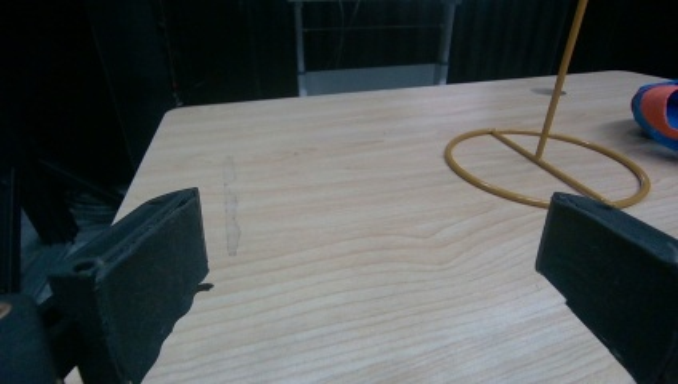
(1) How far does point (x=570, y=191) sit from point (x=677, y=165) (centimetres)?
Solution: 12.9 cm
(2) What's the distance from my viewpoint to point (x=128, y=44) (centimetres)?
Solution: 113.1 cm
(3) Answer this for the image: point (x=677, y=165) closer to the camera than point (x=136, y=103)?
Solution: yes
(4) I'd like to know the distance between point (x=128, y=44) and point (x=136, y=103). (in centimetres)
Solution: 20.3 cm
